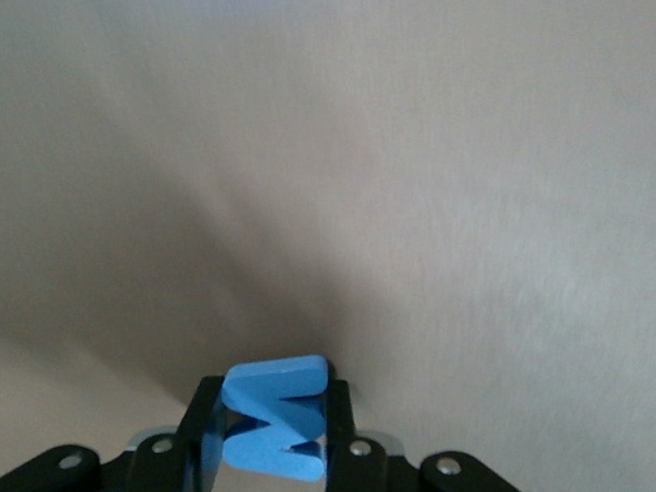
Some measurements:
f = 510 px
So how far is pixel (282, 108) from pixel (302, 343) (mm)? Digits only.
72

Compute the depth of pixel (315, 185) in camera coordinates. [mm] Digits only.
149

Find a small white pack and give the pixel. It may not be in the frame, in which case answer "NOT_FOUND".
NOT_FOUND

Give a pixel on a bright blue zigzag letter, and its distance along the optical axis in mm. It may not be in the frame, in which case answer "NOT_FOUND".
(277, 390), 148 mm

